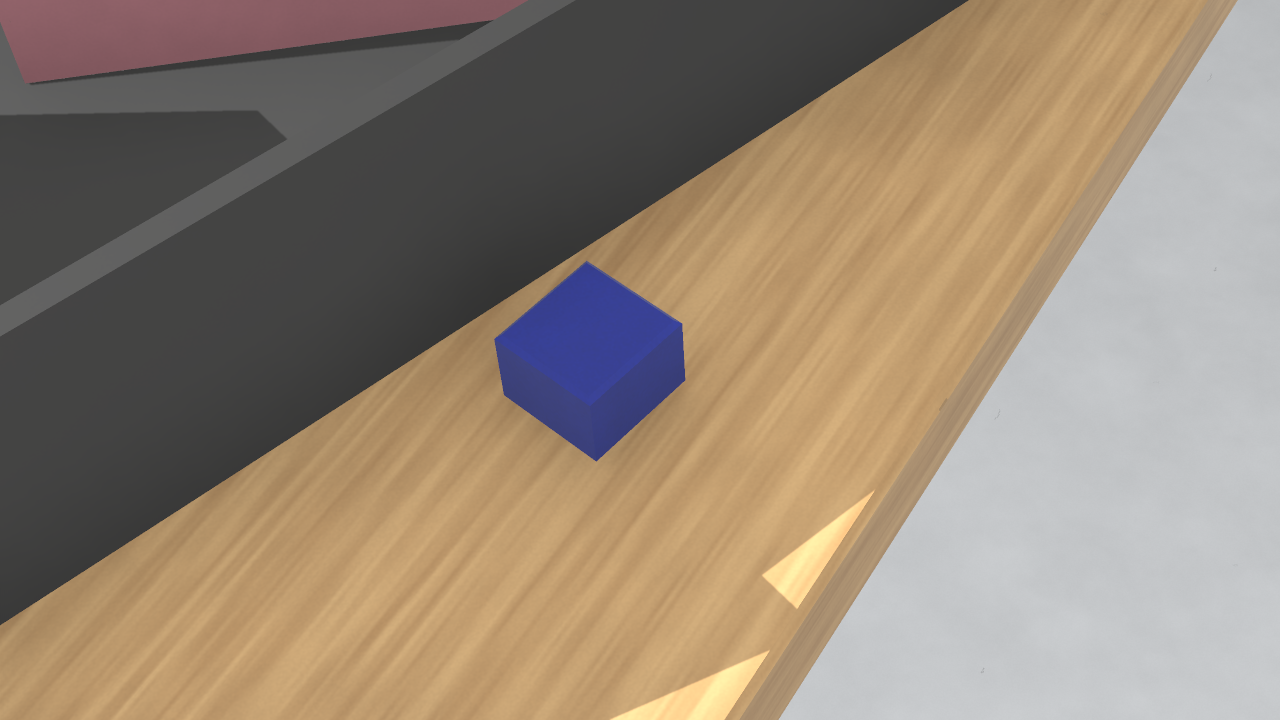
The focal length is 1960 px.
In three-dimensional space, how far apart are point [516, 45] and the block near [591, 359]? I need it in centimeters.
6.8
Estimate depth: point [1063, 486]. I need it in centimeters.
115.4
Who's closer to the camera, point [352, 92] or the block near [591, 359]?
block near [591, 359]
